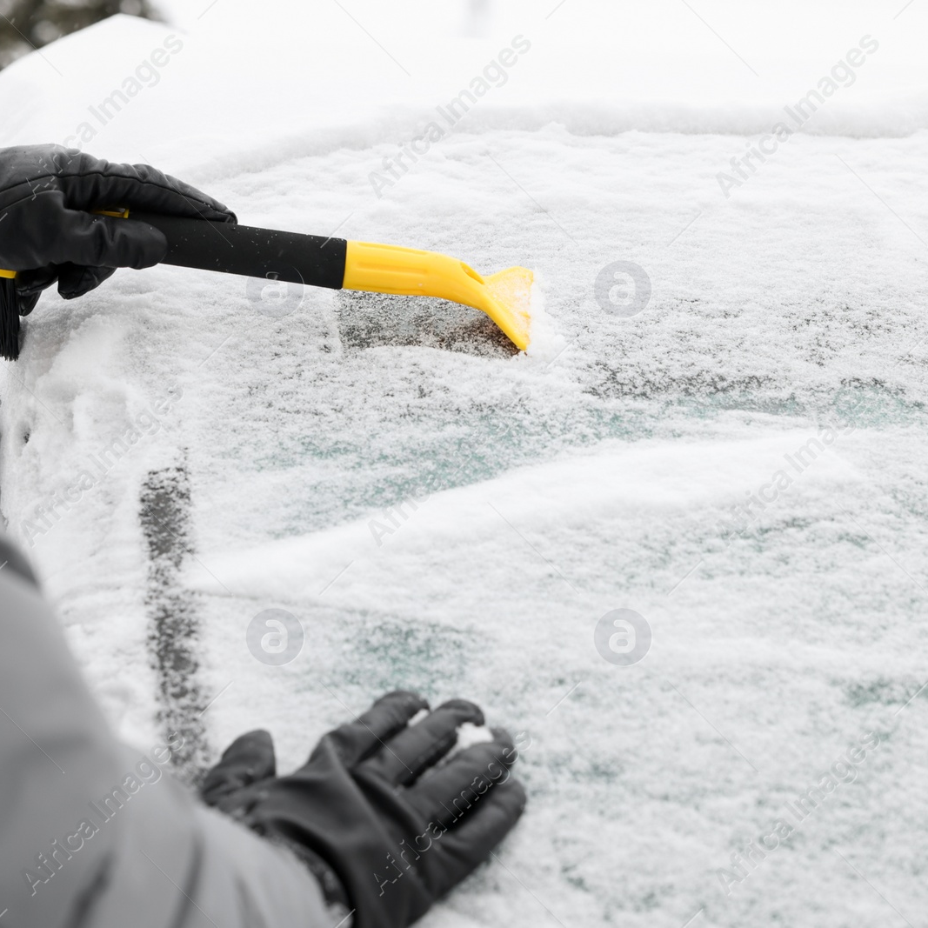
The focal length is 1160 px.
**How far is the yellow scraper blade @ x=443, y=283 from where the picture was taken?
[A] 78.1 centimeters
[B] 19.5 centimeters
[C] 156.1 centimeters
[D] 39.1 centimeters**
A

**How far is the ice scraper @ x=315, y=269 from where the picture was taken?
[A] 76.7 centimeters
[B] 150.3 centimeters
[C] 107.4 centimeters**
A

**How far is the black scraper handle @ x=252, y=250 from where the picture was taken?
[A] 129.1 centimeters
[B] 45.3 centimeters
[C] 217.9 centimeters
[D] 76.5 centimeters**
D

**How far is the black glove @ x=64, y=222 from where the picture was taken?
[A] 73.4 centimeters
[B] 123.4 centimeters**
A

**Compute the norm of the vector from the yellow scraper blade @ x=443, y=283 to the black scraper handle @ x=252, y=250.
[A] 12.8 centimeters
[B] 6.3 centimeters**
A

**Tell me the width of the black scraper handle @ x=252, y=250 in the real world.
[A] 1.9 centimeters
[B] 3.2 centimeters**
B

